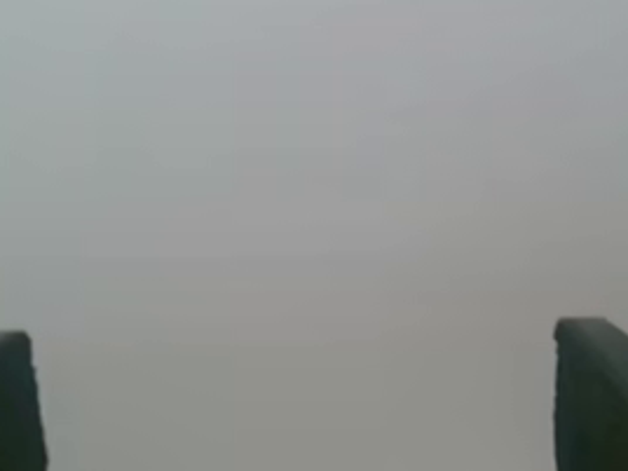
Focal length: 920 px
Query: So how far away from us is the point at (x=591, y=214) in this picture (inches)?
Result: 17.5 in
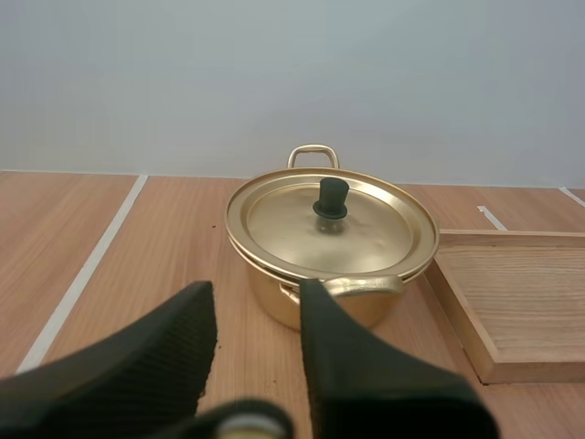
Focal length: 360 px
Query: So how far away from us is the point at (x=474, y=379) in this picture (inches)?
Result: 10.1 in
